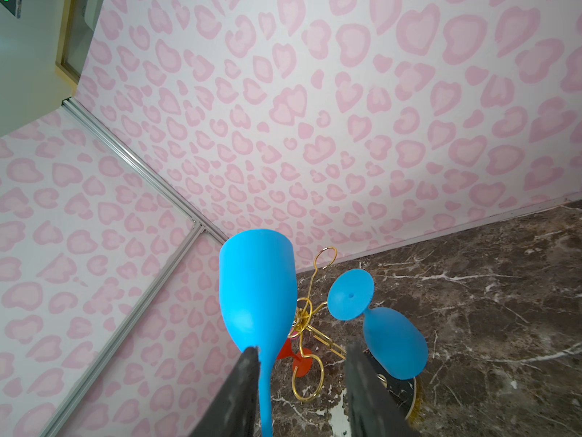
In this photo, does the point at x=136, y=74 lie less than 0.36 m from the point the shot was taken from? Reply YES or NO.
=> NO
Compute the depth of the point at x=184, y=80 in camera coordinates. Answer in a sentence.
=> The distance from the camera to the point at x=184, y=80 is 0.668 m.
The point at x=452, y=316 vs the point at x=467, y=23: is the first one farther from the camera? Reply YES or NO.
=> YES
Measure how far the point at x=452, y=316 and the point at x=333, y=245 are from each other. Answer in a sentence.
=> As the crow flies, the point at x=452, y=316 to the point at x=333, y=245 is 0.435 m.
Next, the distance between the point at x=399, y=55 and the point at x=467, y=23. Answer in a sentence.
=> Taking depth into account, the point at x=399, y=55 and the point at x=467, y=23 are 0.112 m apart.
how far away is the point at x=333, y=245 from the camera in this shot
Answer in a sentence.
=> The depth of the point at x=333, y=245 is 0.894 m.
